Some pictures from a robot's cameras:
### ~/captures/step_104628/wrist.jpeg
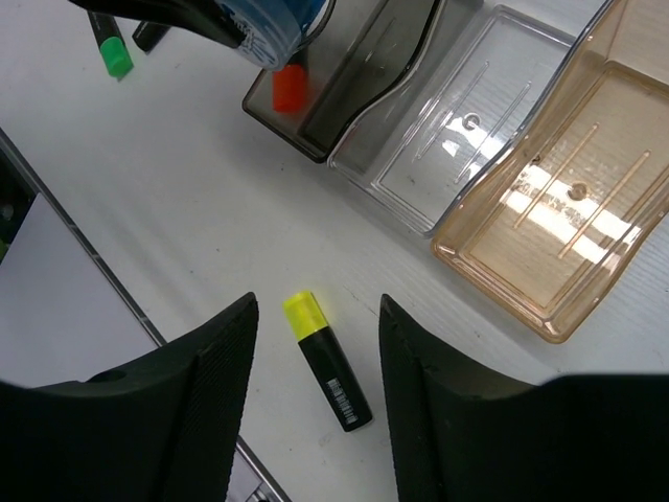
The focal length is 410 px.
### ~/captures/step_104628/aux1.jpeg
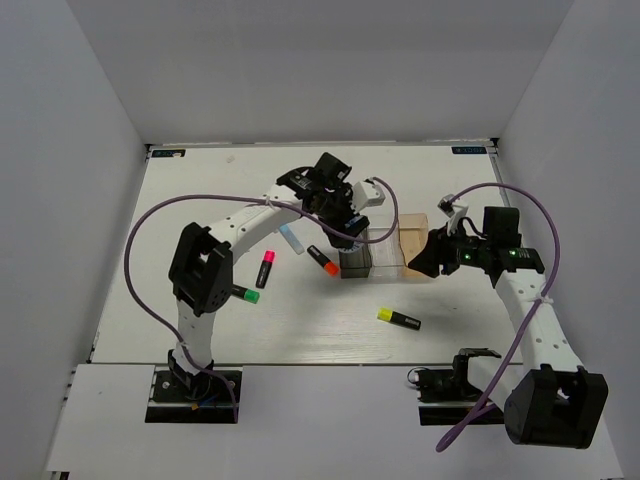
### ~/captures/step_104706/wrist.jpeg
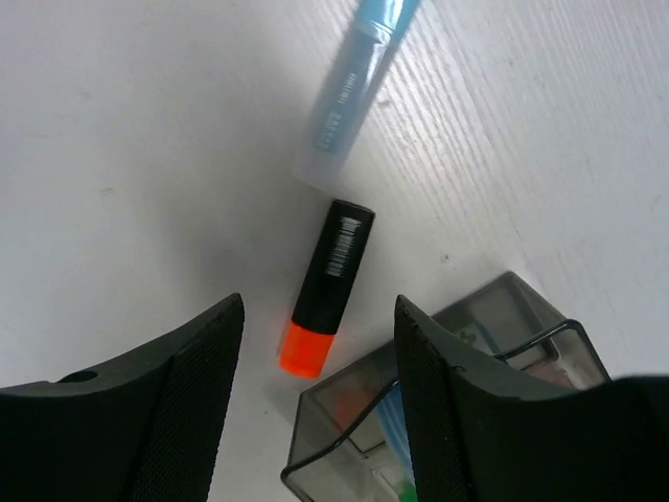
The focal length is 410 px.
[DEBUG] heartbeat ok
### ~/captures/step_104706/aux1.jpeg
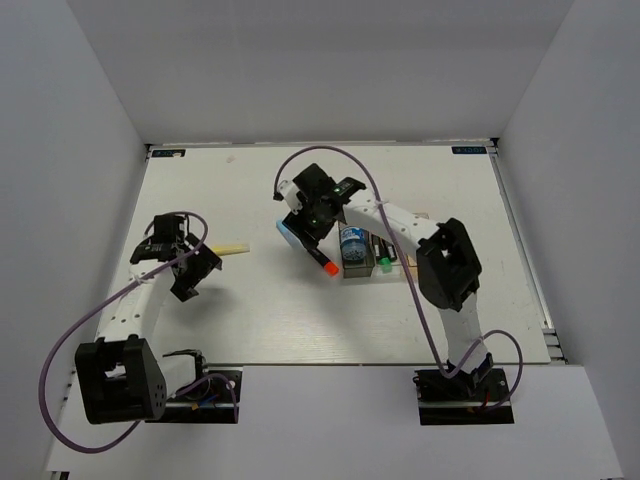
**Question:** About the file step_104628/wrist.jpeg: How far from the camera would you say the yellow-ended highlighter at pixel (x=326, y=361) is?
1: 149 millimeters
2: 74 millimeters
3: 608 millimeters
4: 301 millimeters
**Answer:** 4

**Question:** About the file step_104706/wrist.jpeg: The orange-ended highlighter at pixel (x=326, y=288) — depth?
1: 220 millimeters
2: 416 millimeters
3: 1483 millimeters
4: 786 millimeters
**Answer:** 1

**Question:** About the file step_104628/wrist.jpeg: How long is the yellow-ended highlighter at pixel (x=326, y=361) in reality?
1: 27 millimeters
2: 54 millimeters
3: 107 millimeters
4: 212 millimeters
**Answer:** 3

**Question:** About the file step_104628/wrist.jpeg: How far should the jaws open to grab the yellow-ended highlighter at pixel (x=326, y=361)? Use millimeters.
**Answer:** 27 millimeters

